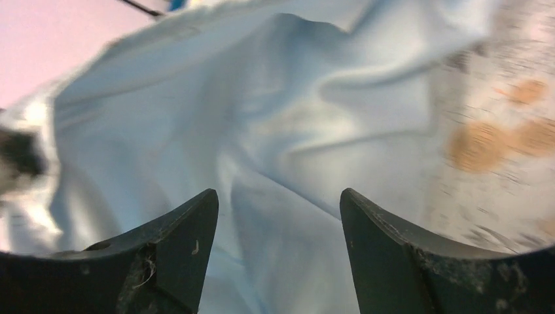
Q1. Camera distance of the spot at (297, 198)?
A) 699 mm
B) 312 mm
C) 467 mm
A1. B

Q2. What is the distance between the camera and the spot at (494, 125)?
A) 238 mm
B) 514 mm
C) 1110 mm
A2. A

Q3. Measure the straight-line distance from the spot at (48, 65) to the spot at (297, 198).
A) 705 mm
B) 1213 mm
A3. A

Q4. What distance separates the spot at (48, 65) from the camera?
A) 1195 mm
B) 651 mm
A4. B

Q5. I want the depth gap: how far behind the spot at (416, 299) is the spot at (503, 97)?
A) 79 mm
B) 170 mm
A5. B

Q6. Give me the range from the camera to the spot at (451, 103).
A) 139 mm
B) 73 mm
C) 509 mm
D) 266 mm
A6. D

